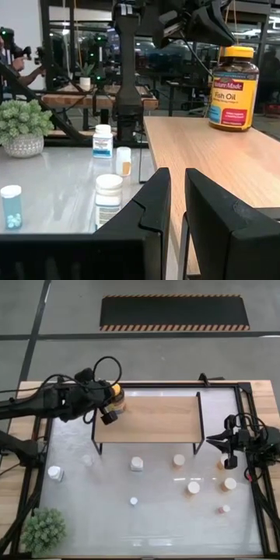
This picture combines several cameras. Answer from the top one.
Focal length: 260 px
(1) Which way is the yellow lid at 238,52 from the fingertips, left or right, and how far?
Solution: 12cm to the right
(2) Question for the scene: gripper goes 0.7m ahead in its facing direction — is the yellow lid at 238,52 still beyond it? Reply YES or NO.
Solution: NO
